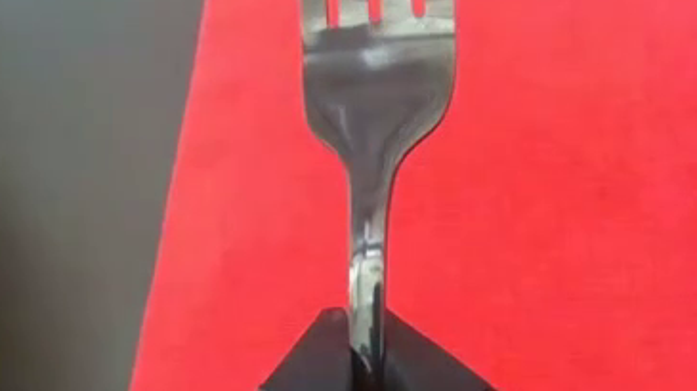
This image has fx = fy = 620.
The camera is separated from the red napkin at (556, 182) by 11.7 centimetres.
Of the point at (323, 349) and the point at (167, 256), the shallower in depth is the point at (323, 349).
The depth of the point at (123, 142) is 14.6 centimetres.
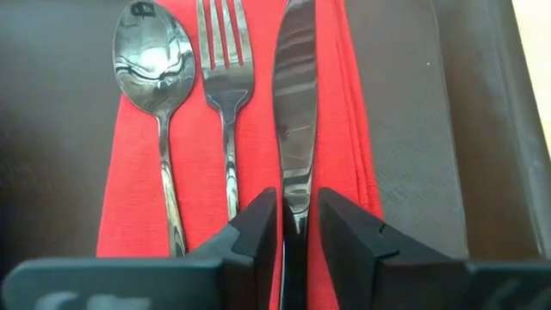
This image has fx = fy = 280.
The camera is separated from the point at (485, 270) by 3.2 centimetres.
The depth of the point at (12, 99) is 14.9 centimetres.
